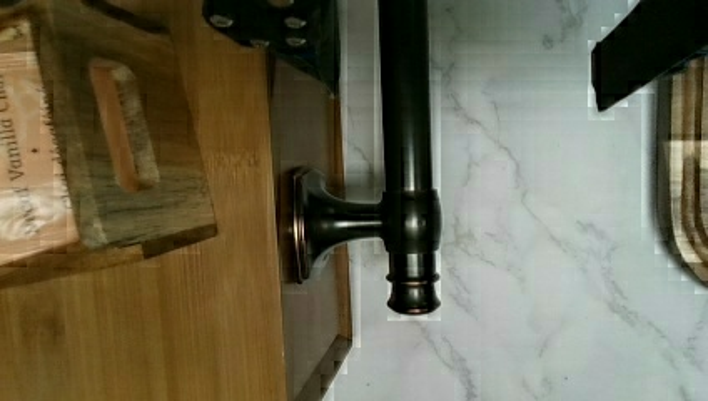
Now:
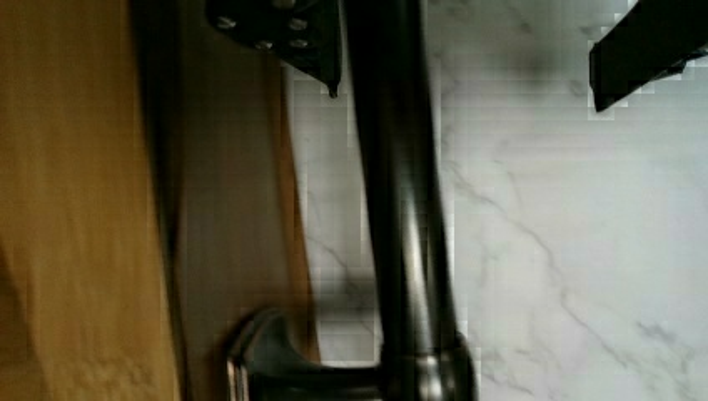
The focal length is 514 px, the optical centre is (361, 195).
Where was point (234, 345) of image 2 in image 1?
[296, 173]
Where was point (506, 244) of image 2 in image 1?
[486, 155]
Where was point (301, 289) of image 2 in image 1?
[337, 171]
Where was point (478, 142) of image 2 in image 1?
[473, 78]
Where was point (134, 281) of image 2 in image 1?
[253, 111]
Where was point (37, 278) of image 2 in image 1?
[202, 106]
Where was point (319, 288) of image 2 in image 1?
[348, 177]
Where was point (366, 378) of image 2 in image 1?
[373, 209]
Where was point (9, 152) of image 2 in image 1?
[191, 36]
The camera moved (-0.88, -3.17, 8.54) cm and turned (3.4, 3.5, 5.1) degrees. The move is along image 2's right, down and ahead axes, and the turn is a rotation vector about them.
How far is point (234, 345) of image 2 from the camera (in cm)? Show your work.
Match in image 1: (296, 173)
Lens distortion: small
Without the rotation = (296, 173) rotated by (-3.4, -3.5, -5.1) degrees = (264, 211)
Parallax in y = 211 − 345 = -134 px
Pixels from centre = 211 − 195 = 16 px
Depth = (focal length × move down − pixels from centre × move ahead) ÷ parallax = (514 × (-3.17) − 16 × 8.54) ÷ (-134) = (-1629.38 − 136.64) ÷ (-134) = -1766.02 ÷ (-134) = 13.2 cm
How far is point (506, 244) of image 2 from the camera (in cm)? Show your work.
Match in image 1: (486, 155)
Lens distortion: small
Without the rotation = (486, 155) rotated by (-3.4, -3.5, -5.1) degrees = (450, 176)
Parallax in y = 176 − 244 = -68 px
Pixels from centre = 176 − 195 = -19 px
Depth = (focal length × move down − pixels from centre × move ahead) ÷ parallax = (514 × (-3.17) − (-19) × 8.54) ÷ (-68) = (-1629.38 − (-162.26)) ÷ (-68) = -1467.12 ÷ (-68) = 21.6 cm
